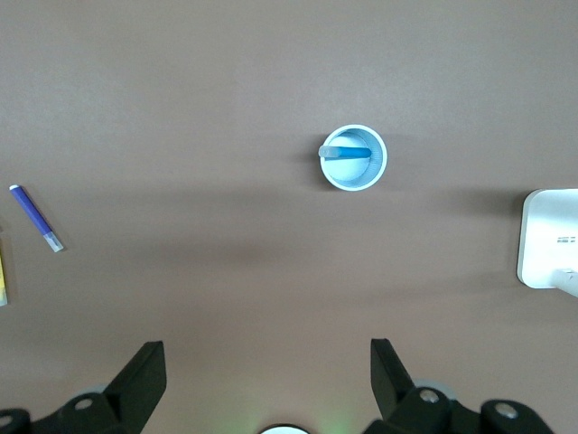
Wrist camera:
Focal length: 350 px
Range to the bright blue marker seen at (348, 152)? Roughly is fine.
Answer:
The camera is 54 centimeters from the bright blue marker seen at (348, 152).
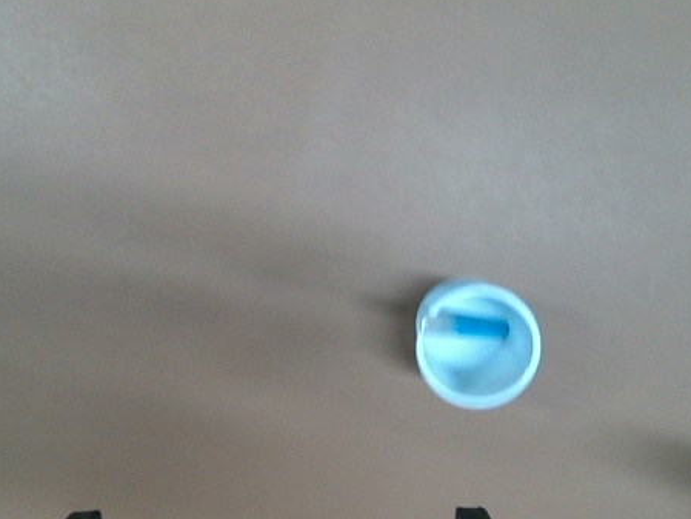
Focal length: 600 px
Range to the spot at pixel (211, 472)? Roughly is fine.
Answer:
The camera is 57 centimeters from the spot at pixel (211, 472).
